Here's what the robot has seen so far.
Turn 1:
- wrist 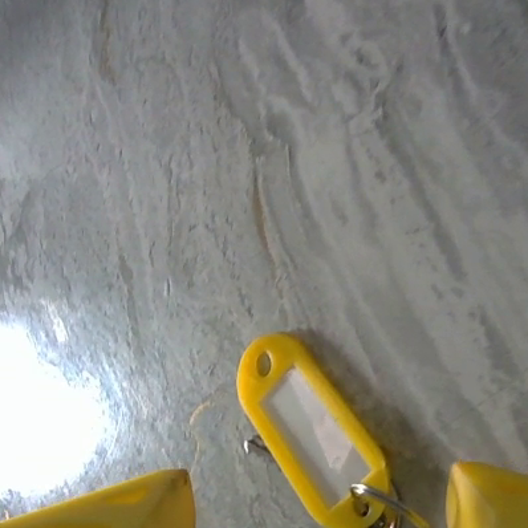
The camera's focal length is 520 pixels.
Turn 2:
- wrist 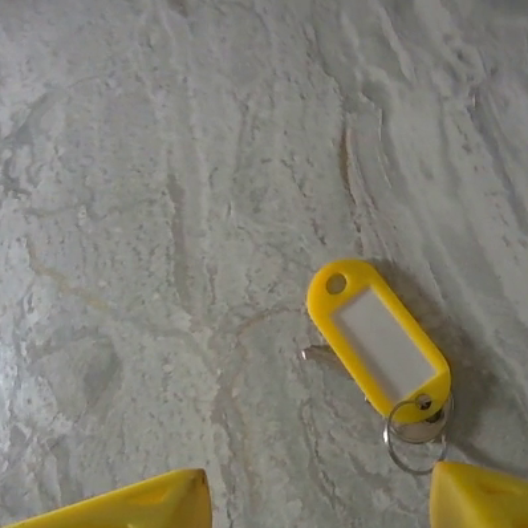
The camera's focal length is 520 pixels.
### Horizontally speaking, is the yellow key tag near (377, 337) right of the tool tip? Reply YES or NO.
YES.

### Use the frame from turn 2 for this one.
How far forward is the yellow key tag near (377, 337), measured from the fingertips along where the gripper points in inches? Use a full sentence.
The yellow key tag near (377, 337) lies ahead of the gripper tips, along the gripper axis, by 2 inches.

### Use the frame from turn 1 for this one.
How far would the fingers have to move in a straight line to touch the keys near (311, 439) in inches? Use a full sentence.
The keys near (311, 439) sits 1 inch from the gripper's fingertips.

